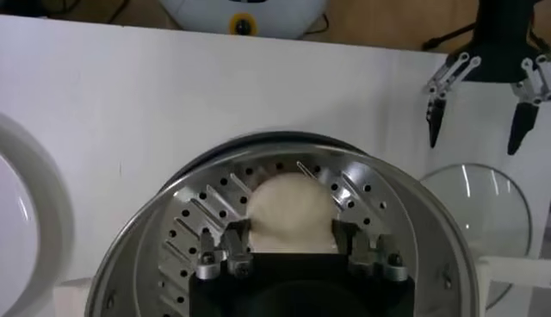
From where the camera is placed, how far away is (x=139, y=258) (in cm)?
24.7

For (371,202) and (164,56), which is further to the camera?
(164,56)

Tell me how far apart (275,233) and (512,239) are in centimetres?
51.5

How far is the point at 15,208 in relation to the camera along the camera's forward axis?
1.161 feet

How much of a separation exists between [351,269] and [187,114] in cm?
31.3

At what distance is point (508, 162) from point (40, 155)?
71.5 cm

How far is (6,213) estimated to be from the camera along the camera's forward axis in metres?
0.357

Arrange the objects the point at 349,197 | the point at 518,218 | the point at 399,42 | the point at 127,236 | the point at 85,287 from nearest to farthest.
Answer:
the point at 127,236
the point at 85,287
the point at 349,197
the point at 518,218
the point at 399,42

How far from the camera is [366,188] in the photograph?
282 mm

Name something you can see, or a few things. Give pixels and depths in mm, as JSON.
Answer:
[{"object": "lid", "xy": [491, 211], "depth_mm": 494}]

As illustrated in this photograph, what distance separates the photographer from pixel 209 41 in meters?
0.380

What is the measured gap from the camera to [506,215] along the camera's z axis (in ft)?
1.644

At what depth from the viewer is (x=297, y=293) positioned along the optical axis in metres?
0.128

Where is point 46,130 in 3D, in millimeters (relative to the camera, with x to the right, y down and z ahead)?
(-297, -40, 362)

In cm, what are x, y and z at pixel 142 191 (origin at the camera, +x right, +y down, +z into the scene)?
(-18.8, 4.1, 39.3)

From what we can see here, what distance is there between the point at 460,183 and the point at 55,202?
611 millimetres

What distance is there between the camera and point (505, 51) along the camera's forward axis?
0.331 meters

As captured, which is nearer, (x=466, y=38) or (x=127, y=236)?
(x=127, y=236)
